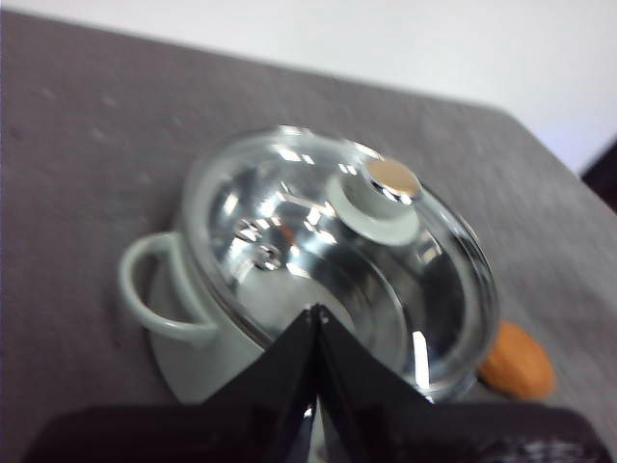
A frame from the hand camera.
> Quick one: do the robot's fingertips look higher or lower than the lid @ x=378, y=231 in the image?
Lower.
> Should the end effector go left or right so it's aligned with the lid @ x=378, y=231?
Right.
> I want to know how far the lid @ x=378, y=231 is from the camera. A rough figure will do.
28 cm.
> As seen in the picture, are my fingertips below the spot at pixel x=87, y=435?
No.
